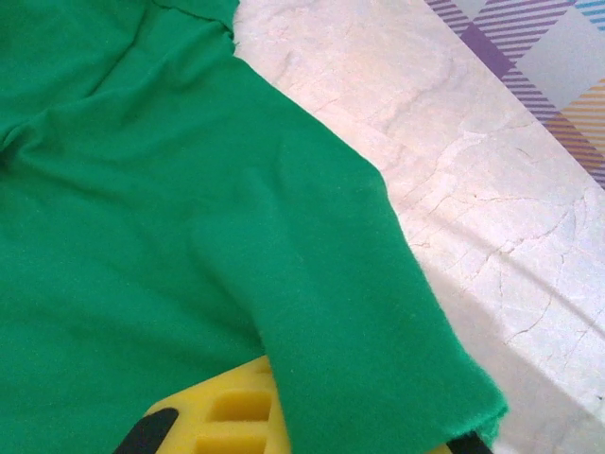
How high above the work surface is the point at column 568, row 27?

0.055 metres

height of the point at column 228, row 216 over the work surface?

0.020 metres

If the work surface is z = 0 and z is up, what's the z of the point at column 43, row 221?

0.000 metres

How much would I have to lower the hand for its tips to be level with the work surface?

0.165 metres

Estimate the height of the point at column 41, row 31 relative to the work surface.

0.018 metres

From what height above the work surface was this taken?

0.260 metres

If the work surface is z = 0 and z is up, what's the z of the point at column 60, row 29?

0.019 metres

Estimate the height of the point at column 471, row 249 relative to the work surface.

0.000 metres

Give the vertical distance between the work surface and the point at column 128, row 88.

0.018 metres

